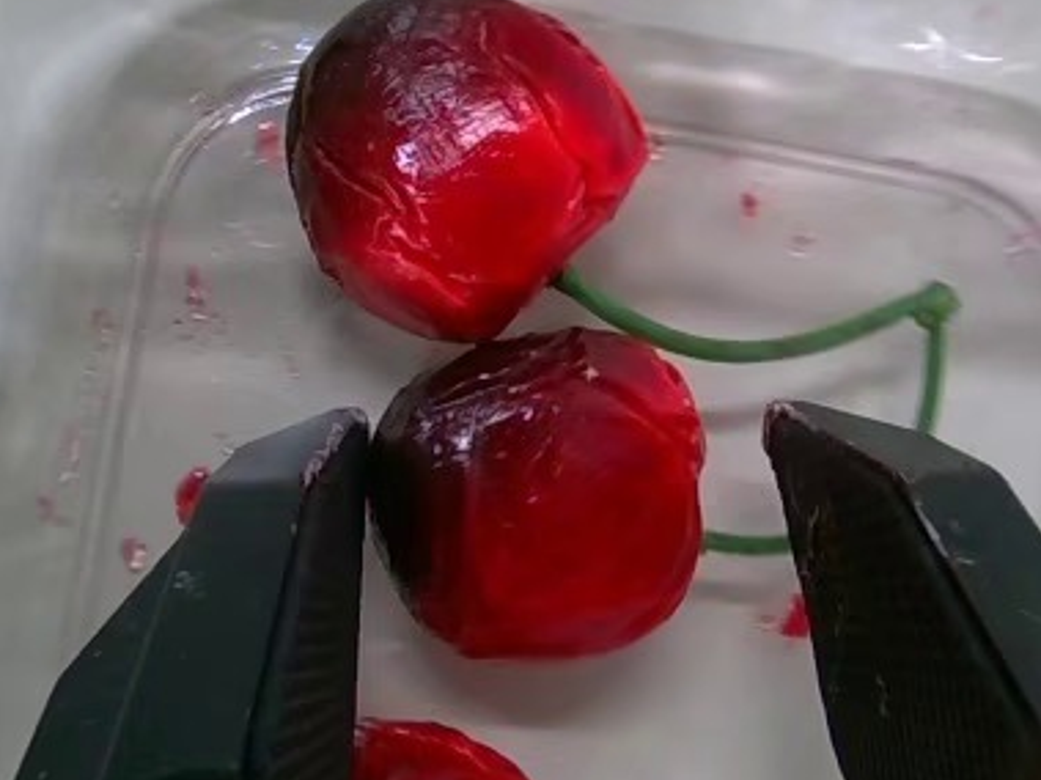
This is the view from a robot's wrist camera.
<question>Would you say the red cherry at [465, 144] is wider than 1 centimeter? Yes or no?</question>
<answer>Yes.</answer>
